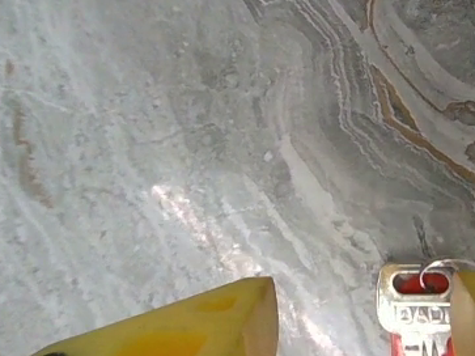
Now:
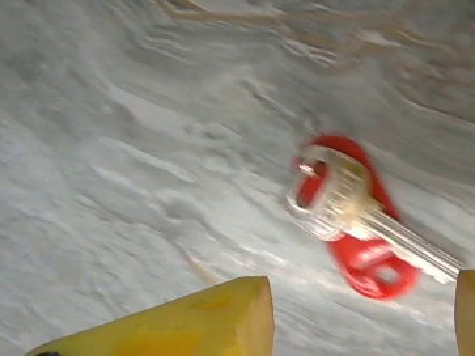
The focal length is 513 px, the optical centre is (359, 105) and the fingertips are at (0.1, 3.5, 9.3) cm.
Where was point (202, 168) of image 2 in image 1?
[327, 264]
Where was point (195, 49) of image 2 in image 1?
[389, 160]
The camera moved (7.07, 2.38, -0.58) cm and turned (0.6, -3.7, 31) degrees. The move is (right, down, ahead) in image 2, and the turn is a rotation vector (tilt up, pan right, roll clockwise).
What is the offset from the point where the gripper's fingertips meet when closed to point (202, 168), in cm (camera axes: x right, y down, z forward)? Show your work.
In image 1: (327, 264)
Lens distortion: small
With the camera's turn undone = (327, 264) rotated by (-0.6, 3.7, -31) degrees = (447, 255)
Parallax in x = 447 - 202 = 245 px
Pixels from centre = 447 - 359 = 88 px
Depth = (focal length · move right - pixels from centre · move ahead) / parallax = (513 · 7.07 - 88 · (-0.58)) / 245 = (3626.91 - (-51.04)) / 245 = 3677.95 / 245 = 15.0 cm
Right of the camera = (x - centre x) · depth / focal length = (202 - 359) · 15.0 / 513 = -4.6 cm
Down from the camera = (y - centre y) · depth / focal length = (168 - 105) · 15.0 / 513 = 1.8 cm
Offset = (right, down, depth) - fingertips = (-4.6, 1.8, 15.0) - (0.1, 3.5, 9.3) = (-4.7, -1.7, 5.7) cm
If I closed now, would that point be between the fingertips? no
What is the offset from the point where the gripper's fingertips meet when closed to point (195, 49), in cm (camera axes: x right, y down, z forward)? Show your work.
In image 1: (389, 160)
Lens distortion: small
With the camera's turn undone = (389, 160) rotated by (-0.6, 3.7, -31) degrees = (447, 133)
Parallax in x = 447 - 195 = 252 px
Pixels from centre = 447 - 359 = 88 px
Depth = (focal length · move right - pixels from centre · move ahead) / parallax = (513 · 7.07 - 88 · (-0.58)) / 252 = (3626.91 - (-51.04)) / 252 = 3677.95 / 252 = 14.6 cm
Right of the camera = (x - centre x) · depth / focal length = (195 - 359) · 14.6 / 513 = -4.7 cm
Down from the camera = (y - centre y) · depth / focal length = (49 - 105) · 14.6 / 513 = -1.6 cm
Offset = (right, down, depth) - fingertips = (-4.7, -1.6, 14.6) - (0.1, 3.5, 9.3) = (-4.8, -5.1, 5.3) cm
If I closed now, would that point be between the fingertips? no
